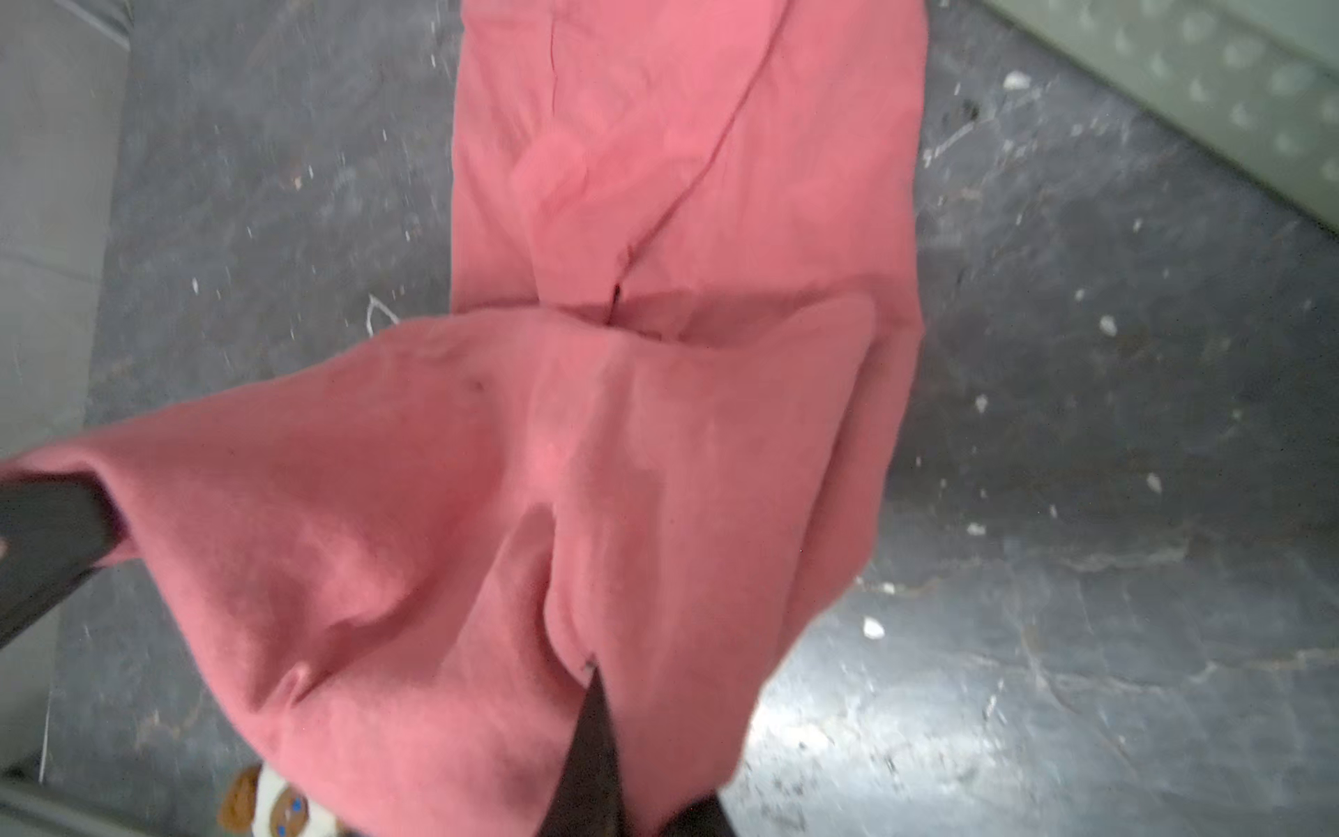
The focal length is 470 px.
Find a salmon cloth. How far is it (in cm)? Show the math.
Pixel: (397, 545)
Endpoints: (249, 741), (924, 58)
Apparent size = sqrt((924 - 249)^2 + (741 - 58)^2) = 960 px
Actual size ≈ 33.6 cm
Depth = focal length * actual size / apparent size = 470 * 33.6 / 960 = 16.4 cm
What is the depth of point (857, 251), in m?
0.21
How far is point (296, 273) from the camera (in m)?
0.34
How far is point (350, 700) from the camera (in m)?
0.12
